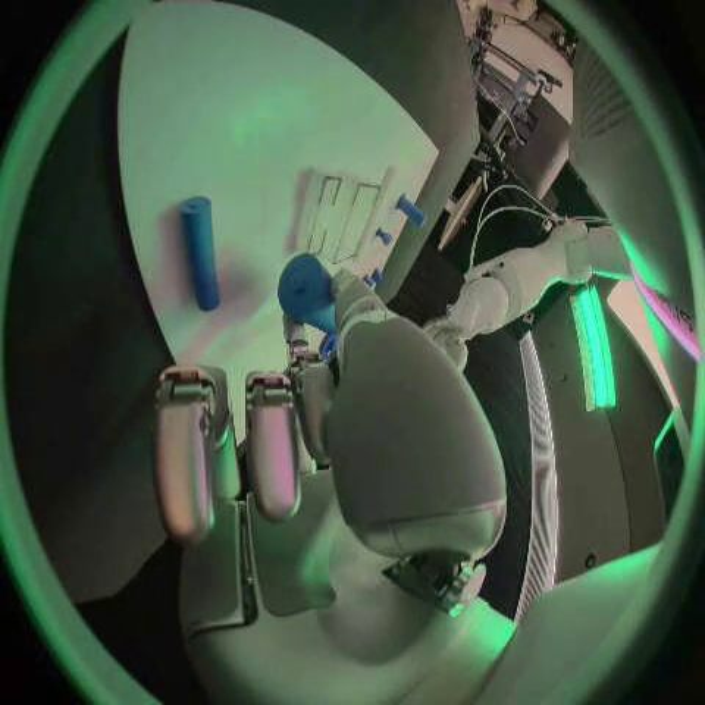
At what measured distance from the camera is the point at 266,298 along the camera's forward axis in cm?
15.8

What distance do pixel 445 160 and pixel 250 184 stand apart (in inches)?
15.73

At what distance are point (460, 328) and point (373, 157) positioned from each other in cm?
28.2

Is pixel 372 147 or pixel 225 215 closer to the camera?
pixel 225 215

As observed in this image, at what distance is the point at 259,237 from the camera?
11.3cm

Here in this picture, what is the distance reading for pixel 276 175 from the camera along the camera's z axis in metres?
0.094

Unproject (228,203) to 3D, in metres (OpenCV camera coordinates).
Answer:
(-0.063, -0.063, 0.082)

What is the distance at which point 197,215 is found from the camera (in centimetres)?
6.0

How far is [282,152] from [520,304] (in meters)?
0.440

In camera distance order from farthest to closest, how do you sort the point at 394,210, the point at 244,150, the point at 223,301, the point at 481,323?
the point at 481,323, the point at 394,210, the point at 223,301, the point at 244,150

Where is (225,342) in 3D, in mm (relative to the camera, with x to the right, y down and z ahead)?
(-99, -6, 143)

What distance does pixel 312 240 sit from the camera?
14.4 centimetres

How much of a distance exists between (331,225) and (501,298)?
1.097 feet

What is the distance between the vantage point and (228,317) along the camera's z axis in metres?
0.132

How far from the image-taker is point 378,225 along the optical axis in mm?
234

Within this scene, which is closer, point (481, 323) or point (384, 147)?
point (384, 147)

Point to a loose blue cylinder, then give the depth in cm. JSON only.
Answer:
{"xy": [199, 251], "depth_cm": 7.1}

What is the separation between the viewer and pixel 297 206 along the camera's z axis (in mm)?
123
